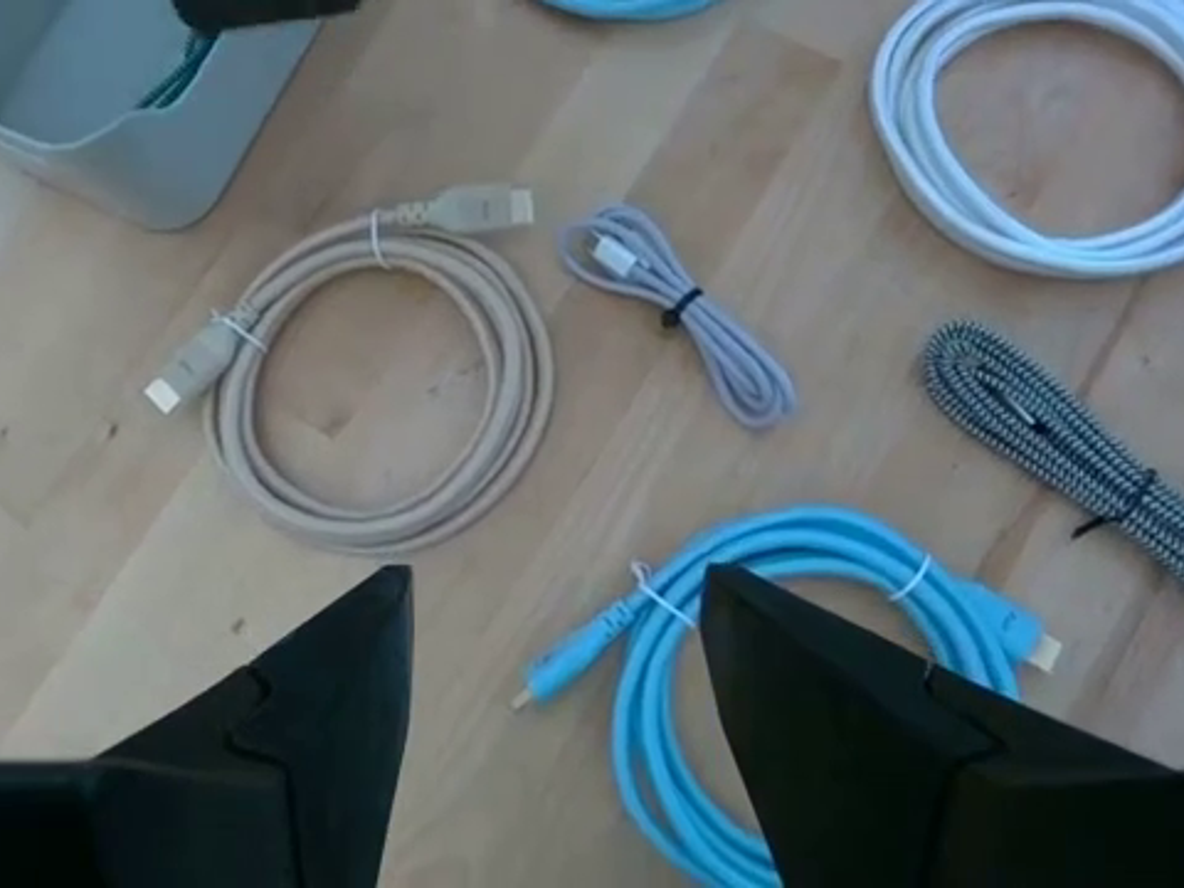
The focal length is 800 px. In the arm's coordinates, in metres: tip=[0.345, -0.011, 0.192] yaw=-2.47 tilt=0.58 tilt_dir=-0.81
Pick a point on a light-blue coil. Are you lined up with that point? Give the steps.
Light-blue coil: pixel (827, 538)
Going straight down, the gripper lands at: (540, 620)
Gap right in the image ≈ 0.102 m
Gap up in the image ≈ 0.027 m
Image right, in the arm's axes = (cos(yaw), sin(yaw)) = (cos(-2.47), sin(-2.47)) = (-0.783, -0.622)
Image up, in the arm's axes = (-sin(yaw), cos(yaw)) = (0.622, -0.783)
Move = gap right * image right + gap up * image up = 0.102 * (-0.783, -0.622) + 0.027 * (0.622, -0.783) = (-0.063, -0.085) m
Goal = tip + move = (0.345, -0.011) + (-0.063, -0.085) = (0.282, -0.096) m
Distance to move = sqrt((-0.063)^2 + (-0.085)^2) = 0.106 m
Lined up (within 0.02 m)? 0.106 >= 0.02, so no
